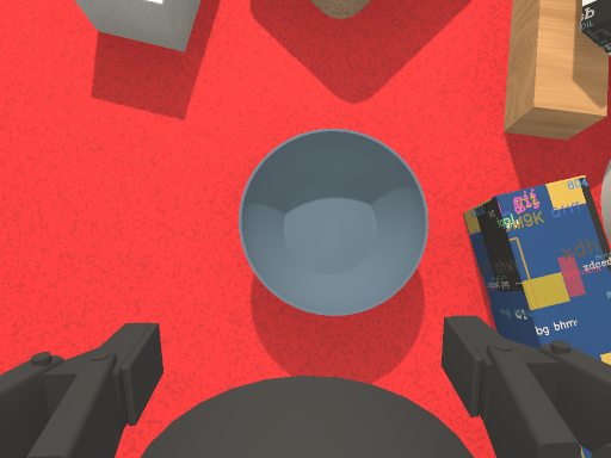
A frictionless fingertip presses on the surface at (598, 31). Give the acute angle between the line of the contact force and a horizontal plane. 0°
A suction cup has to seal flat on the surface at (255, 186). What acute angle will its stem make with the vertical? 64°
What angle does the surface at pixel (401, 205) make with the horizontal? 53°
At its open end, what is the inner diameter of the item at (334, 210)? 7.9 cm
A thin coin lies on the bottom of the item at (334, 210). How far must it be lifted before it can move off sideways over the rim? 2.4 cm
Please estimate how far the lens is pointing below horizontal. 81°
